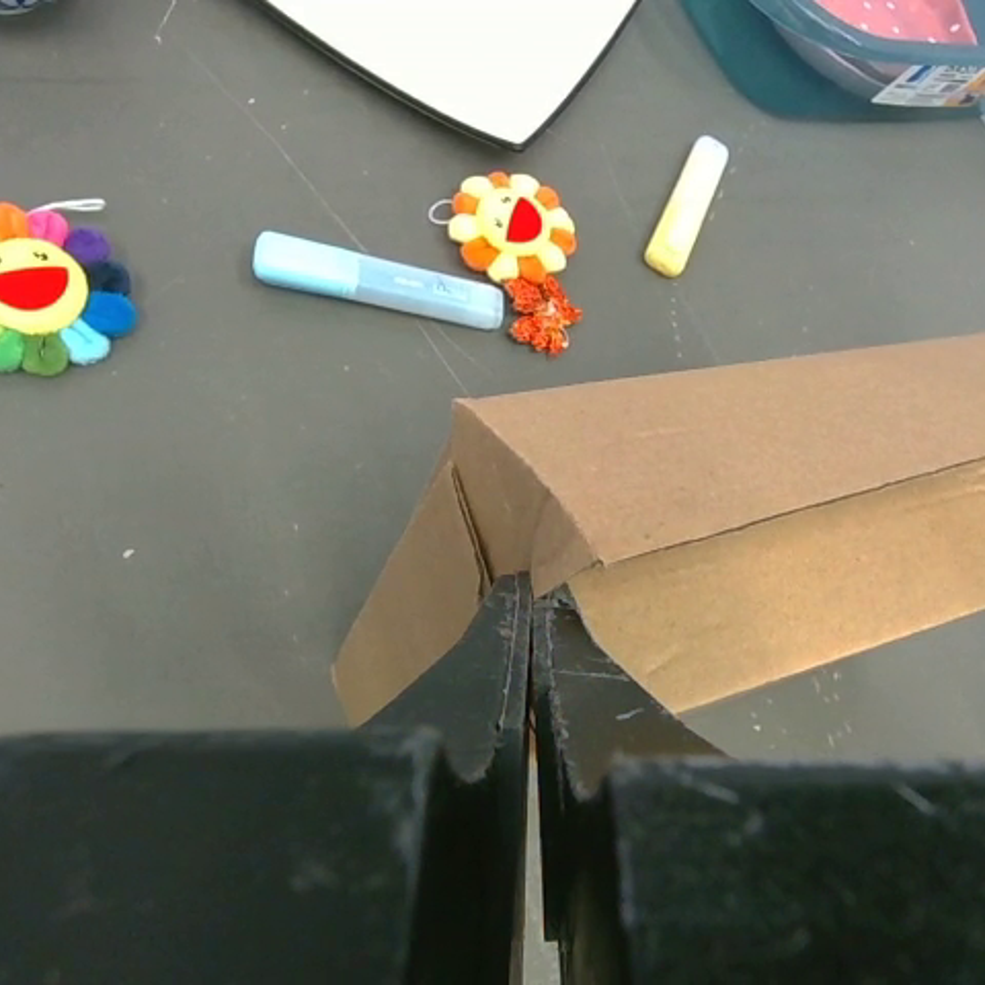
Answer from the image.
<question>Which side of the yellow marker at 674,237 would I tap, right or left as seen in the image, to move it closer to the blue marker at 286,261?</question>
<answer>Right</answer>
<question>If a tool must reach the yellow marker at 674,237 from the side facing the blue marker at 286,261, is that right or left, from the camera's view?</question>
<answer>Left</answer>
